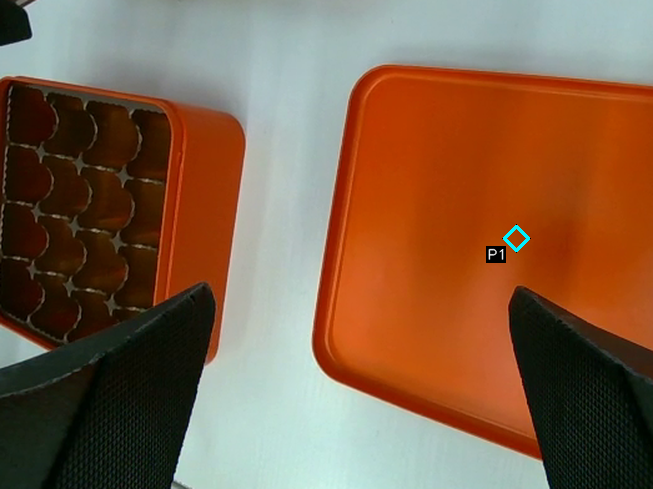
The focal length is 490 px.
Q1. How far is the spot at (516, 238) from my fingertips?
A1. About 130 millimeters

